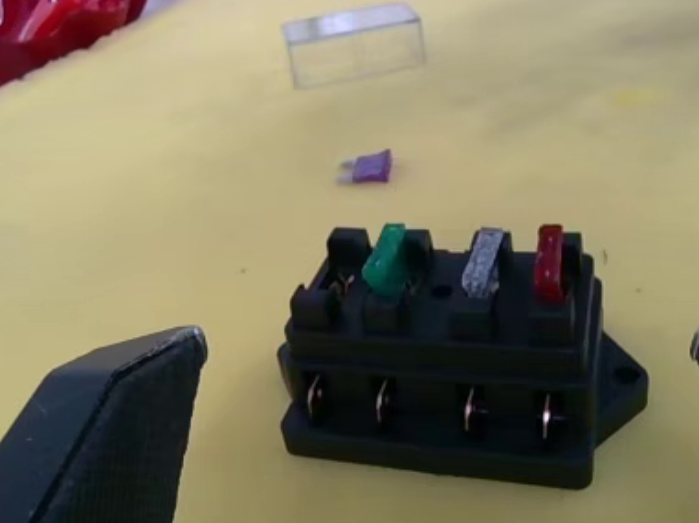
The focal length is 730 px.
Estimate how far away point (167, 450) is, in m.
0.087
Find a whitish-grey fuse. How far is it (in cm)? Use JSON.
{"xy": [485, 263], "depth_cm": 14.5}
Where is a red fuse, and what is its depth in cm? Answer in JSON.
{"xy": [549, 263], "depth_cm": 13.9}
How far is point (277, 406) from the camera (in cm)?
17.0
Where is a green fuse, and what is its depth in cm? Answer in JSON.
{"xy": [388, 259], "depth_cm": 14.9}
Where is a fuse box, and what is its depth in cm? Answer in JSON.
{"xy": [446, 384], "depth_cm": 14.6}
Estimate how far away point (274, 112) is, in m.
0.330
